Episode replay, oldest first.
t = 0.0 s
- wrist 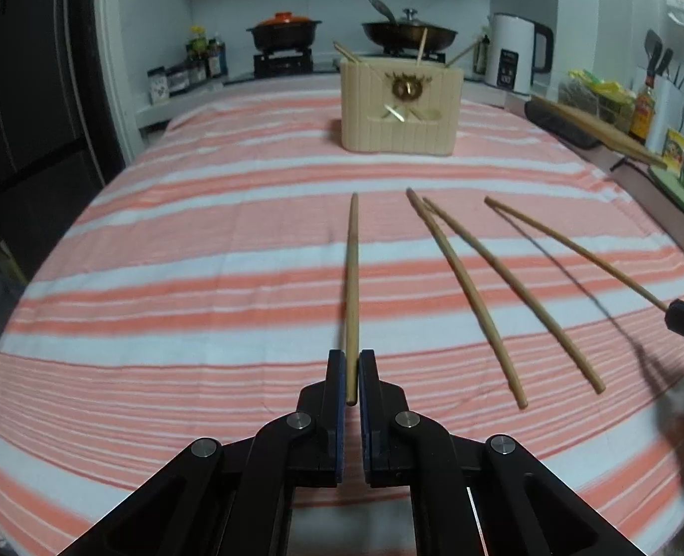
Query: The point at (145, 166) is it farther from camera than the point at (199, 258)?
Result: yes
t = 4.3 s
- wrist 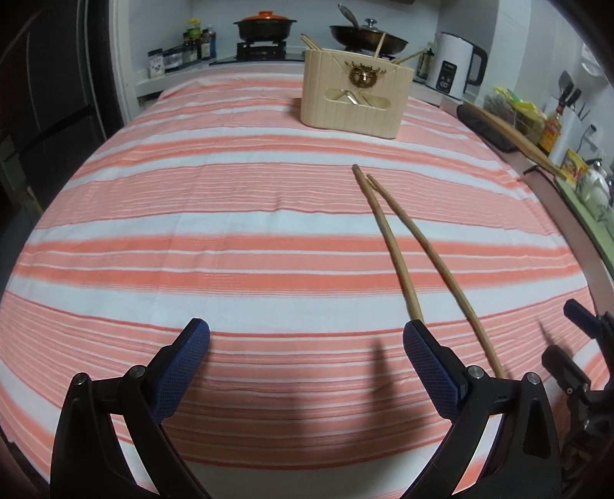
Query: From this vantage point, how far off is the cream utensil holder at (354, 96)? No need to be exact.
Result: That's 282 mm.
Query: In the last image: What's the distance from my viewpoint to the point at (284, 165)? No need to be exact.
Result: The depth is 246 mm.
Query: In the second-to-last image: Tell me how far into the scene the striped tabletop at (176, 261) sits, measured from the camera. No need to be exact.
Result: 240 mm.
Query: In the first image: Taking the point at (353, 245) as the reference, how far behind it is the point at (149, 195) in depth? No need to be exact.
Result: Close to 97 mm.
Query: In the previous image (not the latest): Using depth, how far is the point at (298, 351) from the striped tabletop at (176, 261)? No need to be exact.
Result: It's about 147 mm.
